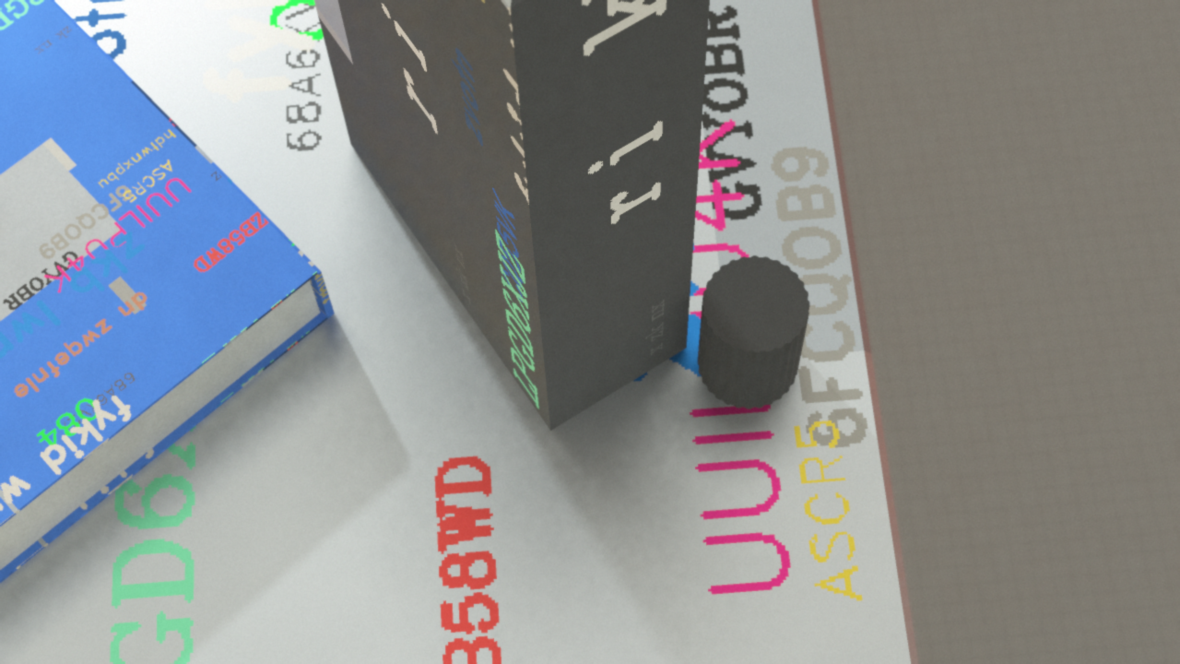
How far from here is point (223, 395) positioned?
1.422 feet

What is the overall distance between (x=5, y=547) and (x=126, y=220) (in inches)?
3.00

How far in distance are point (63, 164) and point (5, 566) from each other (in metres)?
0.09

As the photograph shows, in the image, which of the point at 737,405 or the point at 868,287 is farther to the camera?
the point at 868,287

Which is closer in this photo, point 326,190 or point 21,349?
point 21,349

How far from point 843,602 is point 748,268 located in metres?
0.07

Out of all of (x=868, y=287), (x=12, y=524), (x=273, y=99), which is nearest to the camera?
(x=12, y=524)

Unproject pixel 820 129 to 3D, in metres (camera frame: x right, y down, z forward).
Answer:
(0.056, -0.049, 0.461)

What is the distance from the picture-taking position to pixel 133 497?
0.42m

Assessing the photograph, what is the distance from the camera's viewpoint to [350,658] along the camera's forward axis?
408 millimetres

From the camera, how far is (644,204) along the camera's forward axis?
1.187ft

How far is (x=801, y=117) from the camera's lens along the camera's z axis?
46.3cm

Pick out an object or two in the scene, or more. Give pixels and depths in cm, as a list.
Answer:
- cap (752,331): 40.5 cm

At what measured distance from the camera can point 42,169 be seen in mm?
434

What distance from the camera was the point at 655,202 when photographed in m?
0.36

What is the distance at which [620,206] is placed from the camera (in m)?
0.36

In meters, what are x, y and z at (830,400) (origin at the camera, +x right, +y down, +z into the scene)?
(0.054, 0.015, 0.431)

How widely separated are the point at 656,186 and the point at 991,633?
35.63 inches
